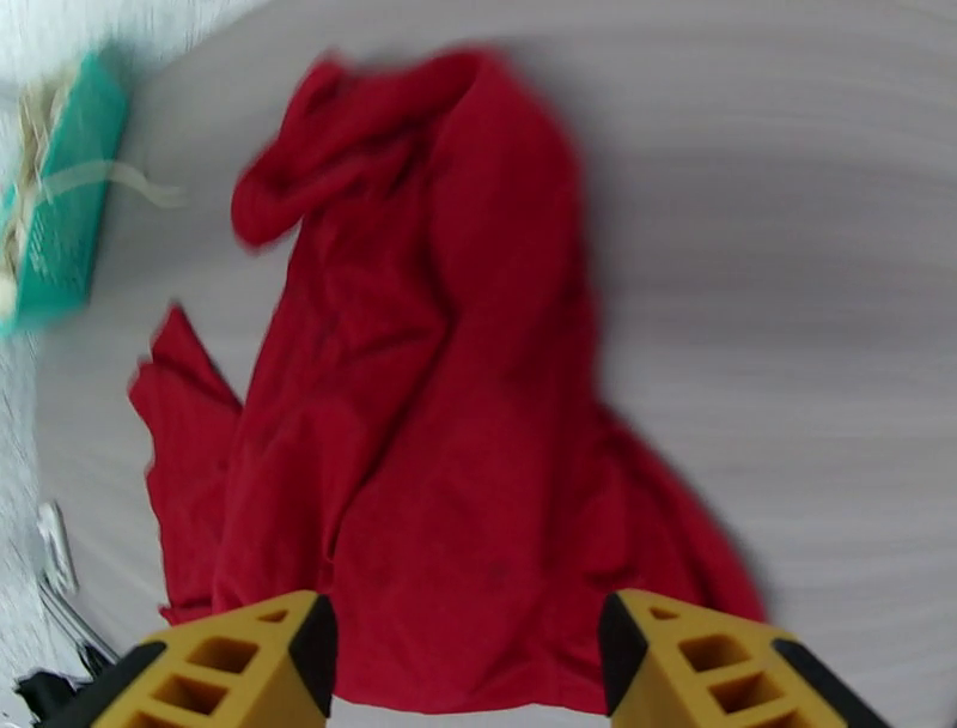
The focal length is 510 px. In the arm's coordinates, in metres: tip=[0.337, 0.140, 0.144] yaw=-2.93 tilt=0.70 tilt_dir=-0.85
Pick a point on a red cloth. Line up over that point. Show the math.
Red cloth: pixel (424, 463)
Going straight down, the gripper lands at: (596, 518)
Offset right in the picture ~ -0.065 m
Offset up in the picture ~ 0.024 m
Picture right, in the arm's axes = (cos(yaw), sin(yaw)) = (cos(-2.93), sin(-2.93)) = (-0.978, -0.210)
Picture up, in the arm's axes = (-sin(yaw), cos(yaw)) = (0.210, -0.978)
Move = offset right * picture right + offset up * picture up = -0.065 * (-0.978, -0.210) + 0.024 * (0.210, -0.978) = (0.069, -0.010) m
New position = tip + move = (0.337, 0.140) + (0.069, -0.010) = (0.406, 0.130) m
Length of the move = sqrt(0.069**2 + (-0.010)**2) = 0.070 m
Lined up before the move (within 0.02 m)? 0.070 >= 0.02, so no
